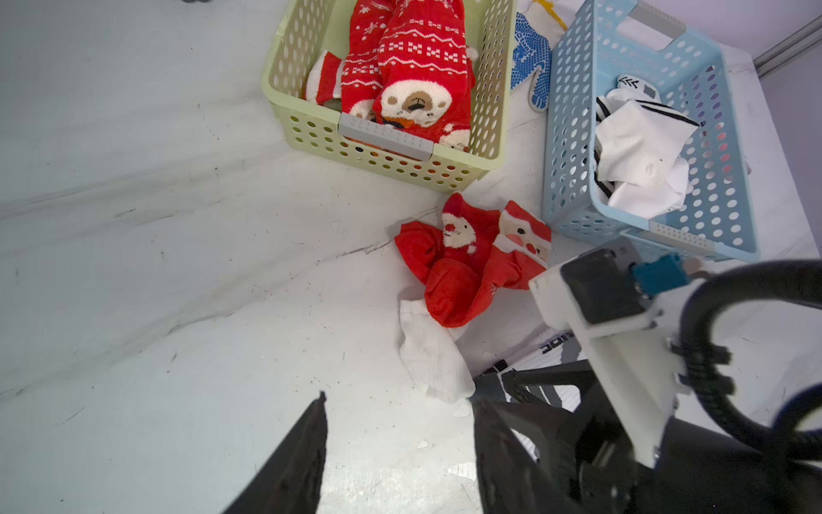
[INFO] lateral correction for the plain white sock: 26 mm right
